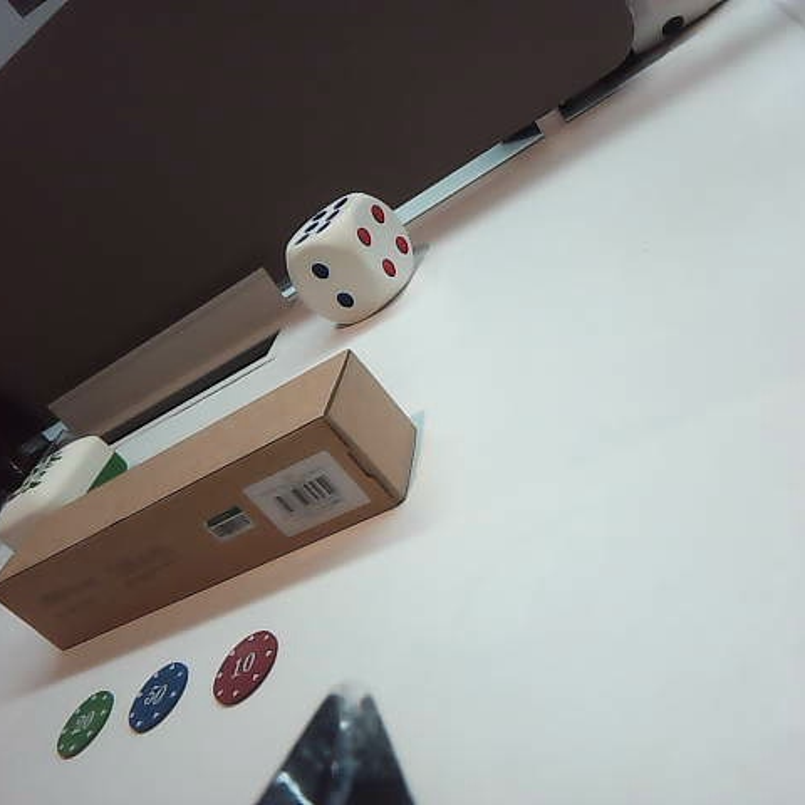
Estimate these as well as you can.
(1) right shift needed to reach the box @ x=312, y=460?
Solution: no
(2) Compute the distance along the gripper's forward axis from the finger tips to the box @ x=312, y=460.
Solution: roughly 25.7 centimetres
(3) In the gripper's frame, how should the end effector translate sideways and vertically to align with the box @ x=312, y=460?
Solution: left by 5.2 centimetres, down by 15.1 centimetres
